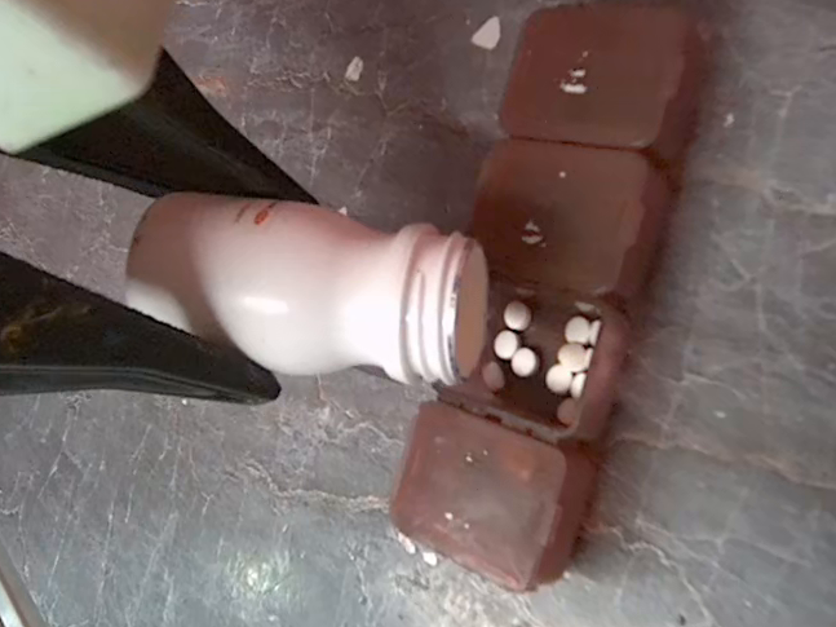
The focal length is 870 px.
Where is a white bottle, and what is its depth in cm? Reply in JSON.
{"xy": [327, 295], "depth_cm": 16.7}
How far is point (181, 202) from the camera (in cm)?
18.2
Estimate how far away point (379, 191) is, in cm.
25.0
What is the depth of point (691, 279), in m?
0.18
